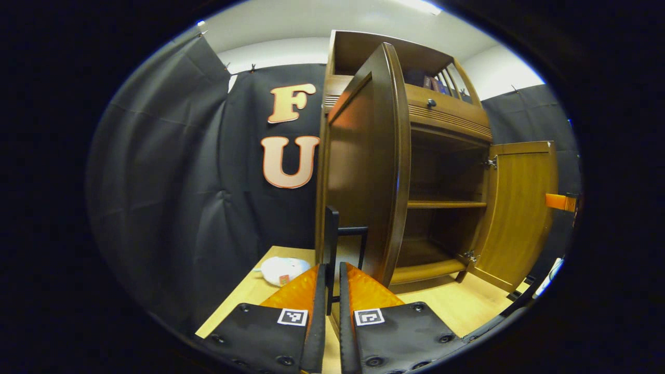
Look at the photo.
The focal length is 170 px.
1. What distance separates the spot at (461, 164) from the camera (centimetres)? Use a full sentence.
The photo places the spot at (461, 164) at a depth of 53.3 cm.
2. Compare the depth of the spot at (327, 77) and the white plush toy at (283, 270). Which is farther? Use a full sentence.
Measured from the camera, the farther of the spot at (327, 77) and the white plush toy at (283, 270) is the white plush toy at (283, 270).
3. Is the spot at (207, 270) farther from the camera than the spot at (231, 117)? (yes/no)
No.
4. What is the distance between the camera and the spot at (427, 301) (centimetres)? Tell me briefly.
The scene depth at the spot at (427, 301) is 37.2 cm.
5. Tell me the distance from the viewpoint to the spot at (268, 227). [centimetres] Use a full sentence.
Relative to the camera, the spot at (268, 227) sits at a depth of 93.9 cm.
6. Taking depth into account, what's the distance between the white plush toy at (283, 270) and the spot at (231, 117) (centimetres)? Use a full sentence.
The segment joining the white plush toy at (283, 270) and the spot at (231, 117) has a length of 104.4 cm.
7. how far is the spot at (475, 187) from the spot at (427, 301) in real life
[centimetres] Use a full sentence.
In the real scene, the spot at (427, 301) and the spot at (475, 187) are separated by 49.1 cm, point to point.
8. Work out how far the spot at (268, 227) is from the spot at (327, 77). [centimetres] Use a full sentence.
The direct distance between the spot at (268, 227) and the spot at (327, 77) works out to 92.4 cm.
